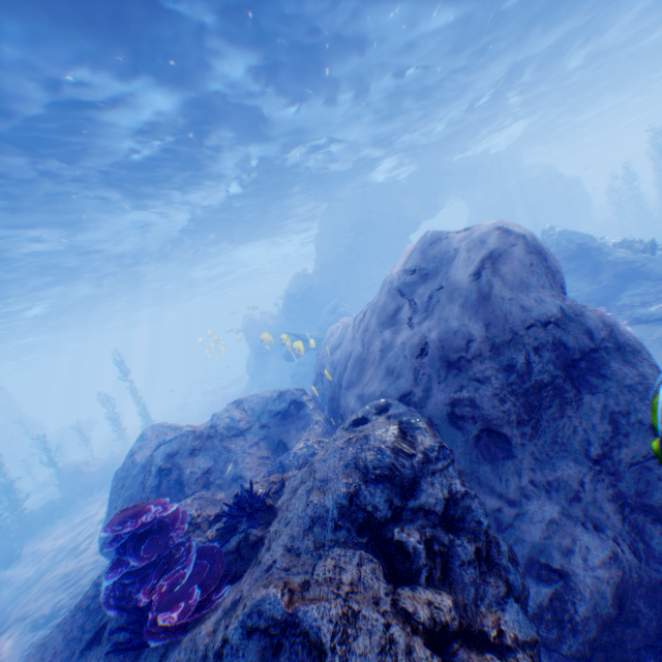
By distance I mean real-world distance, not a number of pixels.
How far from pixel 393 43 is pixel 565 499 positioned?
564 inches

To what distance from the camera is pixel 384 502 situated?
2689 mm

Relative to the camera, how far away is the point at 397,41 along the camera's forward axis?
11.6 m

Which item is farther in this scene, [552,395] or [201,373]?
[201,373]

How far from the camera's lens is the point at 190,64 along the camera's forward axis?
9266 millimetres

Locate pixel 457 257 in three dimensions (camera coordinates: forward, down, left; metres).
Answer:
(4.99, -1.12, -1.91)

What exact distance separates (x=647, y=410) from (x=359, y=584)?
3.72m

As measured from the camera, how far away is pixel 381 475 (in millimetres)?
2854

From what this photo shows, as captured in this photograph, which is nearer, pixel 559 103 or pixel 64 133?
pixel 64 133

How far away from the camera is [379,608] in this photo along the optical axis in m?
2.01

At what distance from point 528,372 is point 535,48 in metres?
19.6

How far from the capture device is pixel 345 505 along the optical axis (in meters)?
2.73

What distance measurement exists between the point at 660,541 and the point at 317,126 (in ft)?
55.1

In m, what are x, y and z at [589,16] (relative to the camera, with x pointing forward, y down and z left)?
(14.66, -13.95, -11.43)

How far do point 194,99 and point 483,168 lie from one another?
1072 inches

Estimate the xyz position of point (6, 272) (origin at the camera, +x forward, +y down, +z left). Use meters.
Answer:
(17.47, -3.08, 17.11)

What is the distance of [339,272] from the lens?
28.2 m

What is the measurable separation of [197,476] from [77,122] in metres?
10.7

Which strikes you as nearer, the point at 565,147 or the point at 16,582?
the point at 16,582

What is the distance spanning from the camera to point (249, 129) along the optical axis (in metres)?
13.3

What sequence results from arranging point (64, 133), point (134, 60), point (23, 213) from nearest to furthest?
point (134, 60) < point (64, 133) < point (23, 213)

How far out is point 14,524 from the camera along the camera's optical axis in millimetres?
17500

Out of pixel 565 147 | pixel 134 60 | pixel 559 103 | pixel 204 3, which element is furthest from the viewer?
pixel 565 147
